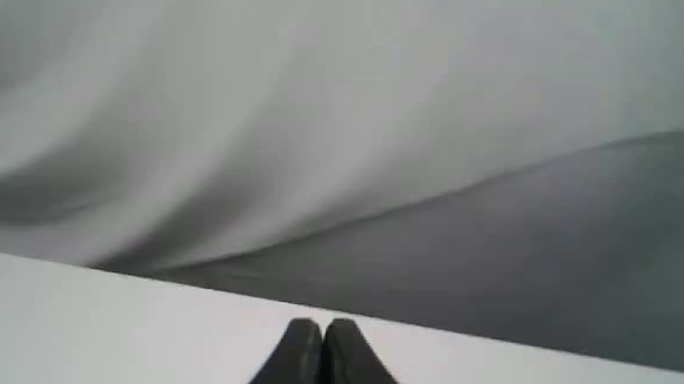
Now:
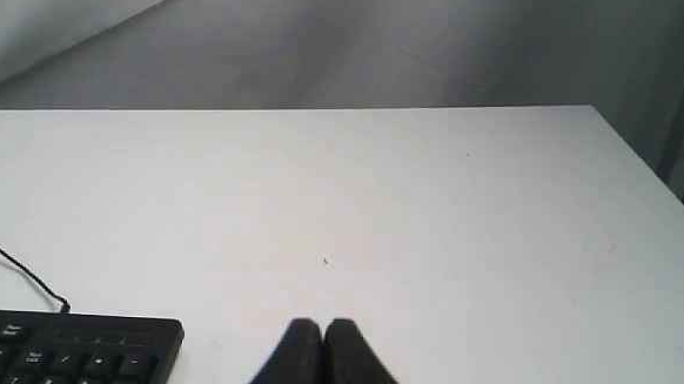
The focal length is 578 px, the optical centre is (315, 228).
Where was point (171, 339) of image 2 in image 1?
out of view
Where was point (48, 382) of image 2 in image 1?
out of view
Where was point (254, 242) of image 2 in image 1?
out of view
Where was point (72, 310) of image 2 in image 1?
out of view
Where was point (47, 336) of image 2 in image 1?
out of view
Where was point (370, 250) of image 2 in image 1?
out of view
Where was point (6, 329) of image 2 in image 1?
out of view
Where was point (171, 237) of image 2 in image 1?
out of view
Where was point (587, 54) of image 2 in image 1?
out of view
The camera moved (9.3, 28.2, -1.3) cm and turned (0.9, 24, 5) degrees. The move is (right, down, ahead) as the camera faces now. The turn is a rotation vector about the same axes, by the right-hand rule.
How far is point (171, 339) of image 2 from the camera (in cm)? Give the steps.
Match in image 1: out of view, so can't triangulate
Depth ≈ 34.7 cm
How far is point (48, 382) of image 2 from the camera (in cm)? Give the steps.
Match in image 1: out of view, so can't triangulate
Depth ≈ 31.6 cm
